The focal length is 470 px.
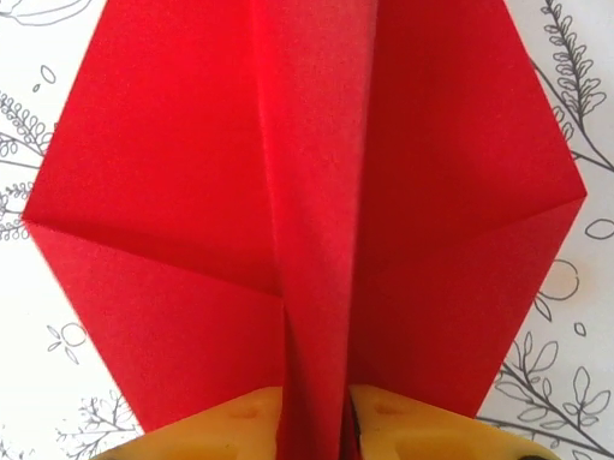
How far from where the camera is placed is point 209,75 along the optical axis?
0.083 metres

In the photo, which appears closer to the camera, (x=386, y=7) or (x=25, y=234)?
(x=386, y=7)

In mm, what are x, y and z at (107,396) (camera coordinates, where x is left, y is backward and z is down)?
(46, -109, 39)

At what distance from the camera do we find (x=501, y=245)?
89 mm

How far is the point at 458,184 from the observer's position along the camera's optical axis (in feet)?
0.287

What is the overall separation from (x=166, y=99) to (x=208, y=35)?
0.013 m

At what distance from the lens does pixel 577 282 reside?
0.322 feet

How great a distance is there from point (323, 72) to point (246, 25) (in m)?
0.022

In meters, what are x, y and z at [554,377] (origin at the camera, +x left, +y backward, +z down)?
(-0.053, -0.100, 0.032)

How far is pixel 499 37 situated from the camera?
0.281 ft

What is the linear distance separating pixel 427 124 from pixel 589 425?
0.245 feet

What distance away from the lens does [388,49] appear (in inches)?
3.30

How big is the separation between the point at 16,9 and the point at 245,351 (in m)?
0.091

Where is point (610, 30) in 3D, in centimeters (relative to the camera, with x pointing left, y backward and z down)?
(-6.2, -9.3, -4.1)

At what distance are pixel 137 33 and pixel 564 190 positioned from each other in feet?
0.277

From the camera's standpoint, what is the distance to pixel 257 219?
3.39 inches

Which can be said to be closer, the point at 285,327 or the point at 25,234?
the point at 285,327

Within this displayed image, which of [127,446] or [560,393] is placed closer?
[127,446]

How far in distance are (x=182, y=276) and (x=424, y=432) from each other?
4.9cm

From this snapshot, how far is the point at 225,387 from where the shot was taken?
9.1cm

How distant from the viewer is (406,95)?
0.280 feet
